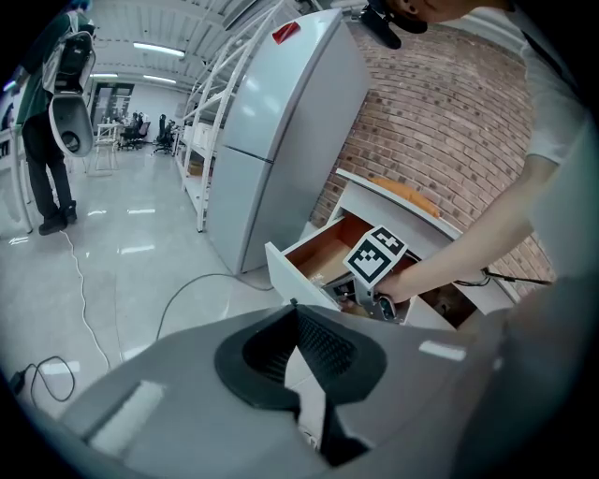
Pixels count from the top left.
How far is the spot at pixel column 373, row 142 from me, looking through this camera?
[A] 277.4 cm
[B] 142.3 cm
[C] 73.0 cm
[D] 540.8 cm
C
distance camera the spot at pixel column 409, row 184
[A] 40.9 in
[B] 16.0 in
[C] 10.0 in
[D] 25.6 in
D
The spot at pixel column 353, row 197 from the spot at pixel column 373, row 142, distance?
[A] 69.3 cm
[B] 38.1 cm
A
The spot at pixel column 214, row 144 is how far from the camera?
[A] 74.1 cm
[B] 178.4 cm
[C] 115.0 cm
A
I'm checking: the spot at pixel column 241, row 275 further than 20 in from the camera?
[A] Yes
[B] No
A
